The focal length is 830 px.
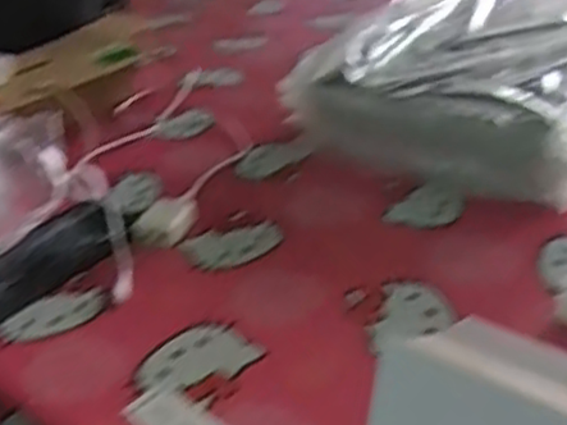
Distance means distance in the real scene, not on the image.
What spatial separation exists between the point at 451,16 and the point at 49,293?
0.524 meters

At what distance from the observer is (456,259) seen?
647mm

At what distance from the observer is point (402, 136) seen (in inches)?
29.05

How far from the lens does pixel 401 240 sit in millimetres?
671

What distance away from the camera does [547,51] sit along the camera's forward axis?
2.577 ft

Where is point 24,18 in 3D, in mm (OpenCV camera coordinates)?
(-349, -262, 1121)

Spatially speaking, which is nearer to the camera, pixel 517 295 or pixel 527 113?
pixel 517 295

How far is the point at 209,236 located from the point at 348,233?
0.118 m

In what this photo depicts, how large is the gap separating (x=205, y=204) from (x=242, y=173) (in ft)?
0.232

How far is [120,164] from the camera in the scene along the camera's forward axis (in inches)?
32.38

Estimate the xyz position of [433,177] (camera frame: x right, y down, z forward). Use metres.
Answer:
(0.131, -0.031, 0.724)

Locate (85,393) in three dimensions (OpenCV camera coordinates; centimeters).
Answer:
(-12.8, 11.7, 54.8)

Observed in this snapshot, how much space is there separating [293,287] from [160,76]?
0.466 meters

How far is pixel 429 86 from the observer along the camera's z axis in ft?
2.477

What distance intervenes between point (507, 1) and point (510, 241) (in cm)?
37.3

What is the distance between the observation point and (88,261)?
67.2 cm

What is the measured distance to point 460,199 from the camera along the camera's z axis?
712 mm

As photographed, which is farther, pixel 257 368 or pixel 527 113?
pixel 527 113

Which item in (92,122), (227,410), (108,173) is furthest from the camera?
(92,122)

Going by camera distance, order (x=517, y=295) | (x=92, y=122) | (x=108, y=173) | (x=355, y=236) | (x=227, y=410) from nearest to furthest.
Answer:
(x=227, y=410) < (x=517, y=295) < (x=355, y=236) < (x=108, y=173) < (x=92, y=122)

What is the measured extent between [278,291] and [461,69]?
304mm

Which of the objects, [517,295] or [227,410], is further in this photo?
[517,295]

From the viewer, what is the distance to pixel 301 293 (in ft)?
2.031
